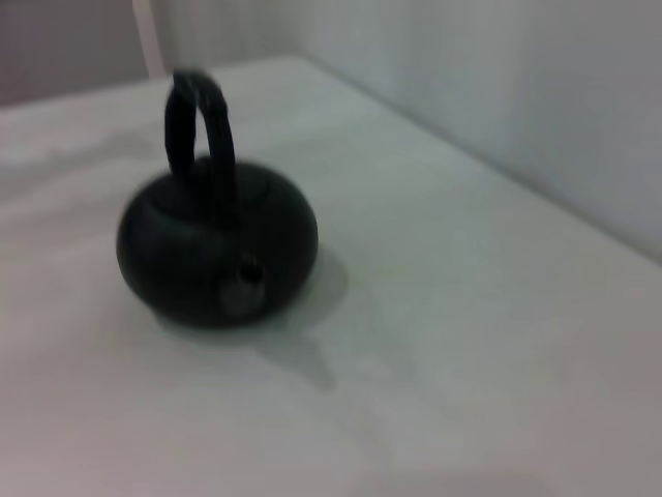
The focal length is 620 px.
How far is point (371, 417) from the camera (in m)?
0.344
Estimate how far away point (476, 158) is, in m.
0.572
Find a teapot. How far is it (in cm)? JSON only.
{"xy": [217, 249], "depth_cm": 35.4}
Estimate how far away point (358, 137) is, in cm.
62.9
